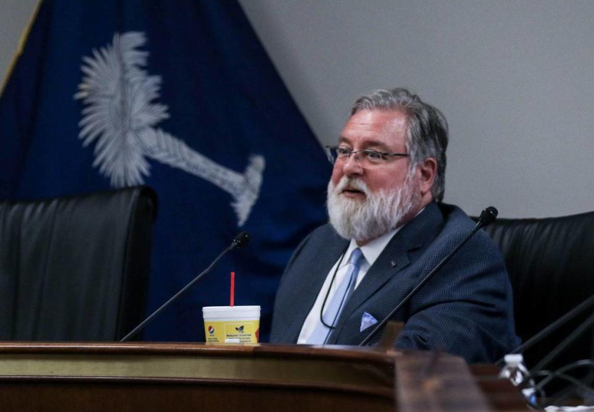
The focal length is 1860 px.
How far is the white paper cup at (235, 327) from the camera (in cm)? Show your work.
Edge pixels: (203, 323), (260, 323)
Physical span across the line of sight: about 13.0 cm
Span in the image = 260 - 203 = 57 px
Depth = focal length * physical span / span in the image = 1860 * 13.0 / 57 = 424.2 cm
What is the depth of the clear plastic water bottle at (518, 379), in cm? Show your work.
Edge pixels: (509, 353), (531, 405)
Physical span across the line of sight: about 8.2 cm
Span in the image = sqrt((531 - 509)^2 + (405 - 353)^2) = 56 px
Depth = focal length * physical span / span in the image = 1860 * 8.2 / 56 = 272.4 cm
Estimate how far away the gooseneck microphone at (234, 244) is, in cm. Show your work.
Edge pixels: (127, 340), (247, 234)
Physical span across the line of sight: about 41.2 cm
Span in the image = sqrt((247 - 127)^2 + (340 - 234)^2) = 160 px
Depth = focal length * physical span / span in the image = 1860 * 41.2 / 160 = 478.9 cm
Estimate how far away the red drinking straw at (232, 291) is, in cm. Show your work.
Edge pixels: (232, 271), (232, 306)
Physical span across the line of sight: about 8.8 cm
Span in the image = 306 - 271 = 35 px
Depth = focal length * physical span / span in the image = 1860 * 8.8 / 35 = 467.7 cm
